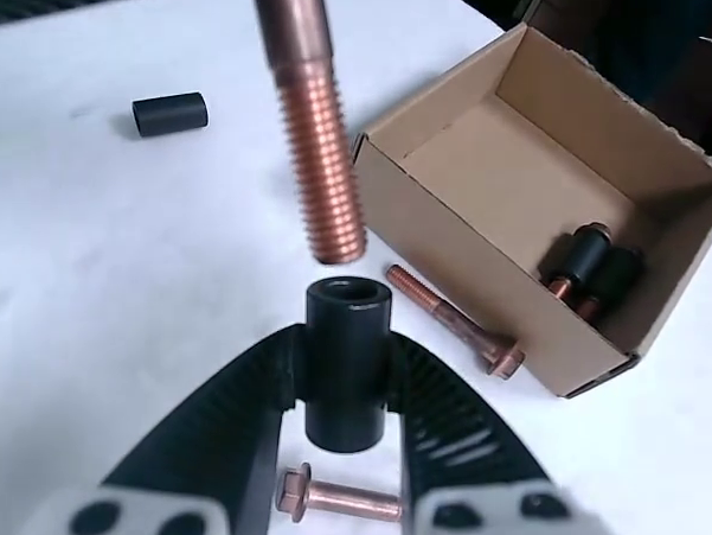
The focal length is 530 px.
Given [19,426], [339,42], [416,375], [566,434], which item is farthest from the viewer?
[339,42]

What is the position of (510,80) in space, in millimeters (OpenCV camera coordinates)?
(101, -122, 348)

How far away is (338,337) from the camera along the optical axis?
0.12 metres

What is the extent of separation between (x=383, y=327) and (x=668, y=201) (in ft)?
0.91

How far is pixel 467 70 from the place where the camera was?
0.959 ft

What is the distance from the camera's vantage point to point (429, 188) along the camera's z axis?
0.995 ft

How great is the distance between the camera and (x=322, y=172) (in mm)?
94

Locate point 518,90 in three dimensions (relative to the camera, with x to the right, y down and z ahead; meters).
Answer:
(0.106, -0.115, 0.348)

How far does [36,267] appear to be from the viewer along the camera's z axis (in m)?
0.23

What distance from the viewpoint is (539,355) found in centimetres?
24.8

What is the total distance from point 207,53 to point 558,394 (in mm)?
269

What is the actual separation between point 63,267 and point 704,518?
1.003 ft

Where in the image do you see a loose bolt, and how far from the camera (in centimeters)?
(335, 498), 20.2 centimeters

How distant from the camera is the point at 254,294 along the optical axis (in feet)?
0.80

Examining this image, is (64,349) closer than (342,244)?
No

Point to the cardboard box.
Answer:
[448,207]

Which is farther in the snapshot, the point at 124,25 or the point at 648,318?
the point at 124,25

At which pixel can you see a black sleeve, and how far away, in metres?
[345, 331], 0.115 metres

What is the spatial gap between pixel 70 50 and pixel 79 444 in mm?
213

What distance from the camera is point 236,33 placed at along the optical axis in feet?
1.09

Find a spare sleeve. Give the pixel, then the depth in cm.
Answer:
(171,114), 27.1 cm

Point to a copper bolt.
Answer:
(315, 159)
